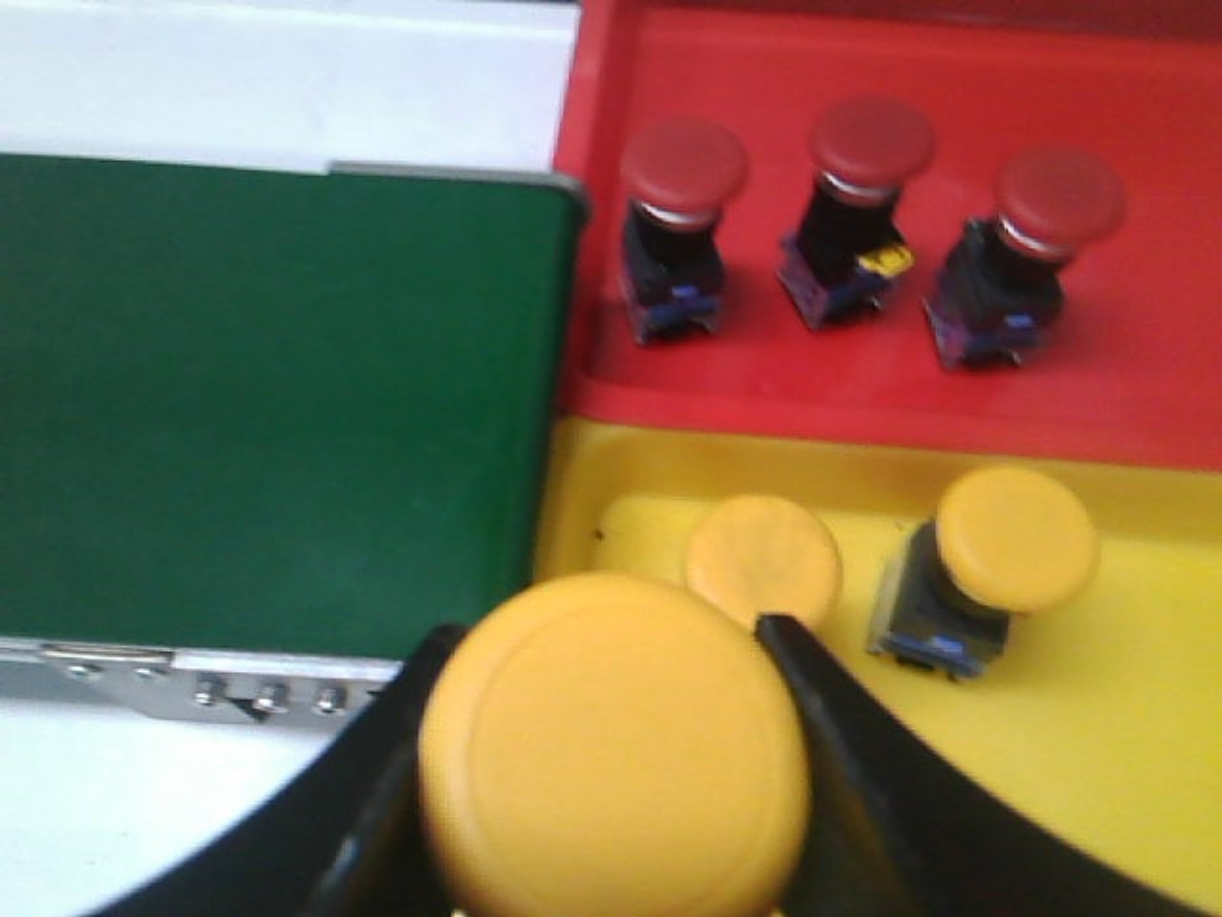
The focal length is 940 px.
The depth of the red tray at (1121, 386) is 33.6 centimeters.
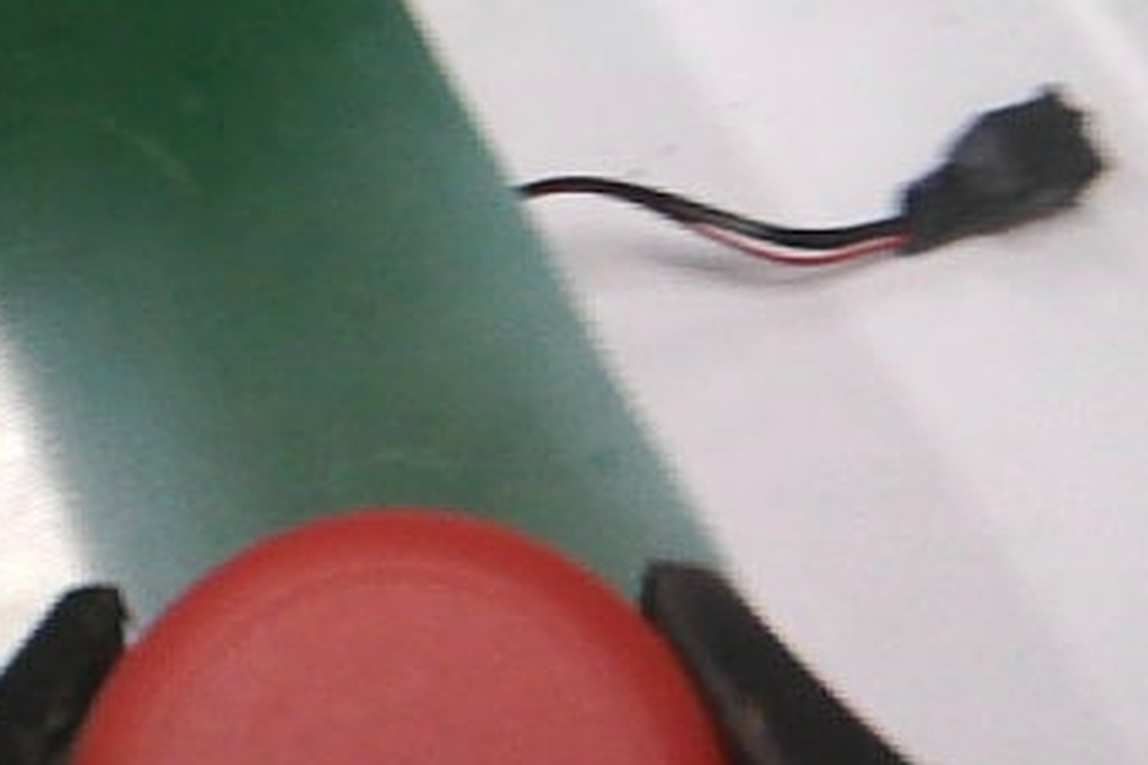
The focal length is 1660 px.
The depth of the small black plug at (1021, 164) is 30.8 centimeters.
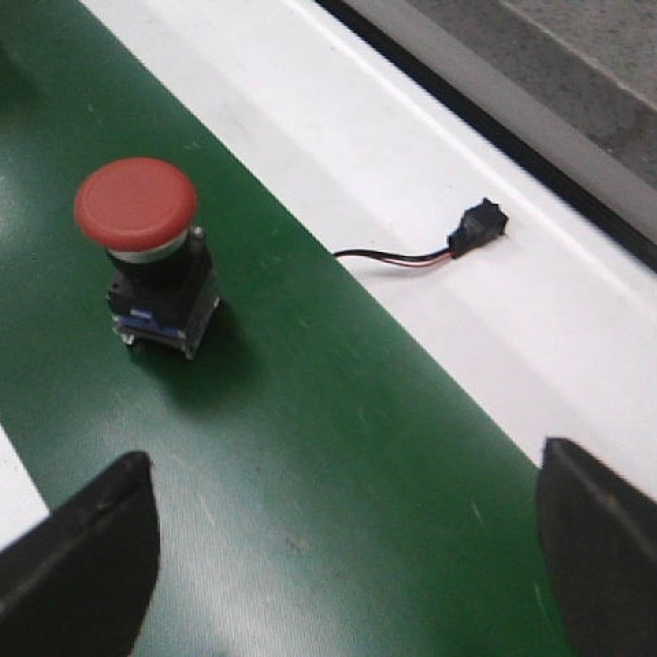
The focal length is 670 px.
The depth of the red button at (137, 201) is 21.9 centimeters.
